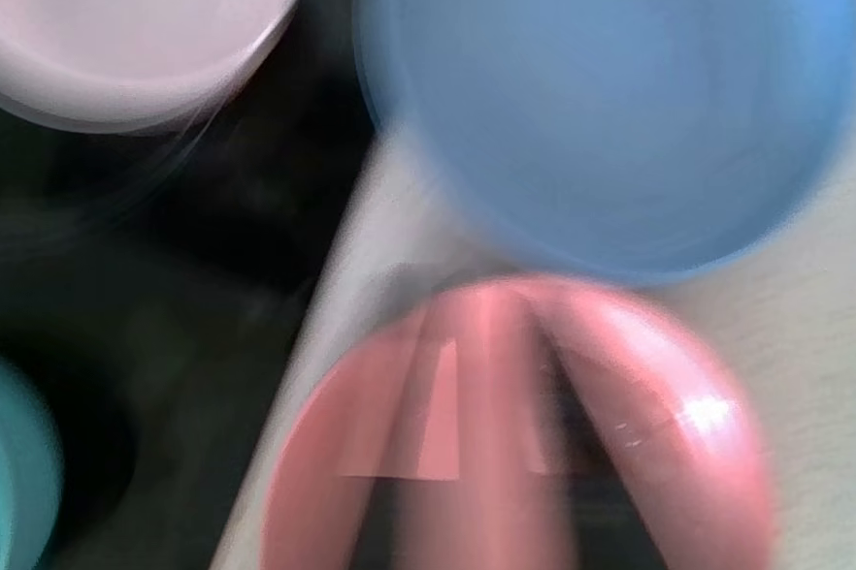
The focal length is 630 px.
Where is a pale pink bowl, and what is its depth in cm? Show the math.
Pixel: (663, 398)
Edge pixels: (284, 451), (765, 466)
Span in the image = sqrt((765 - 284)**2 + (466 - 451)**2) = 481 px
Physical span ~ 20.1 cm
Depth = focal length * physical span / span in the image = 630 * 20.1 / 481 = 26.3 cm
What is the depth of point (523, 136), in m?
0.27
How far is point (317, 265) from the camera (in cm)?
26.1
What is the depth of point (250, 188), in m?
0.26
